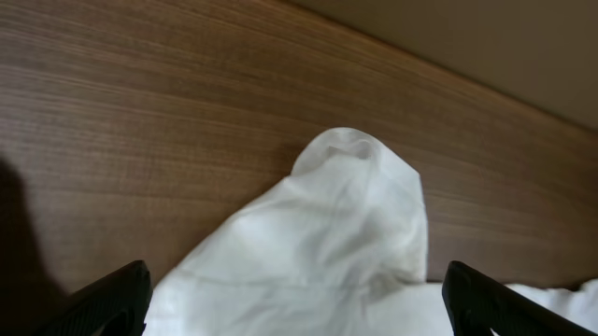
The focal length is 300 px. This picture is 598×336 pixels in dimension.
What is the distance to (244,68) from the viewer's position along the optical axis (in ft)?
0.79

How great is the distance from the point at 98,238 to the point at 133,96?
0.10 metres

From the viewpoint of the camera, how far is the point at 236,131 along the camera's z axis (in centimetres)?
23.4

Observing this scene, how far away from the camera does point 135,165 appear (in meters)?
0.20

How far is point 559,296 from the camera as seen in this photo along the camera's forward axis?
1.238 ft

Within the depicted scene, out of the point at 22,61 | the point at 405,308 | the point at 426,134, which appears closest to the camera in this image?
the point at 22,61

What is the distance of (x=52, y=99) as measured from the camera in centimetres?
18.9

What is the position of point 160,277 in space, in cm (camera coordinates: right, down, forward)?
(-9.5, 7.4, 20.6)

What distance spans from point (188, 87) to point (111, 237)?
0.12 metres

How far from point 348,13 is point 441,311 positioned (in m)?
0.30

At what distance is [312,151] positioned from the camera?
0.25m

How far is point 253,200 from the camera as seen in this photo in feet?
0.77

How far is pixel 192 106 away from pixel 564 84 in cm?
39.2

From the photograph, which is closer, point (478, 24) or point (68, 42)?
point (68, 42)

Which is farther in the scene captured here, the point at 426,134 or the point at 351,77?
the point at 426,134

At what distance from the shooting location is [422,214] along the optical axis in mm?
291

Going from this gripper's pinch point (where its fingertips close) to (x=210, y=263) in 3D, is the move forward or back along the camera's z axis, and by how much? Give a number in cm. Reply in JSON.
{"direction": "forward", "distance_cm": 12.3}

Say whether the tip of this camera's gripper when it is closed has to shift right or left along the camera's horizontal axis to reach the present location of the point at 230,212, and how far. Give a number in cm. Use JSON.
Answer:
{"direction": "left", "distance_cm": 5.1}

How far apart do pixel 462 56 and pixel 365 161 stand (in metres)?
0.16

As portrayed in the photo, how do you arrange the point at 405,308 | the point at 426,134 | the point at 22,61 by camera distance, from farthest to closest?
the point at 426,134 > the point at 405,308 > the point at 22,61

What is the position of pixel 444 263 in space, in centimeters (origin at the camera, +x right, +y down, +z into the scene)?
(14.8, 9.7, 30.8)

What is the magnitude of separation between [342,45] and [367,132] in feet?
0.27

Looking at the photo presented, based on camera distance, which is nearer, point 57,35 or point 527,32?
point 57,35

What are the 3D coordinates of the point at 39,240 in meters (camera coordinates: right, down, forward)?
(-0.157, 0.043, 0.181)

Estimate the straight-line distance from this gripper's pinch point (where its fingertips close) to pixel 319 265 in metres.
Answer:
0.16

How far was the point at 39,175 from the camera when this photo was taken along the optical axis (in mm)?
183

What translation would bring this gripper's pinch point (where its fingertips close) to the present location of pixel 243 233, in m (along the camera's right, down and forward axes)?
(-0.041, 0.014, 0.129)
